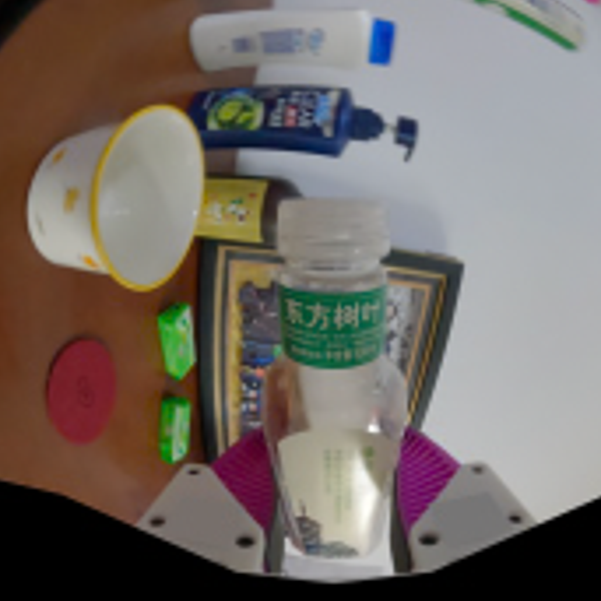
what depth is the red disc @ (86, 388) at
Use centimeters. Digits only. 19.3
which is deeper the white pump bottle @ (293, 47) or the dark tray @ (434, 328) dark tray
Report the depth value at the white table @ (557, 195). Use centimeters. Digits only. 35.4
